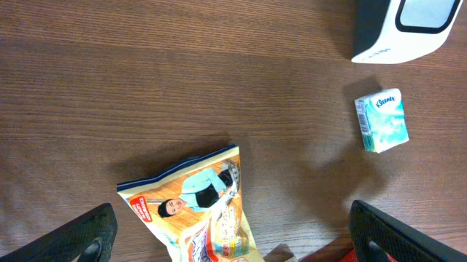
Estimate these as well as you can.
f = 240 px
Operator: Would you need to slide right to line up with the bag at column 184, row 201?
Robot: no
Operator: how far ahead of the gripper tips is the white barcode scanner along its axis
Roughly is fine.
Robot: 8 inches
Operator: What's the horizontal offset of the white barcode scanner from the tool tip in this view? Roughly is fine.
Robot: 7 inches to the right
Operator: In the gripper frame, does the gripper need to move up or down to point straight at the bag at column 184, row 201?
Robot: down
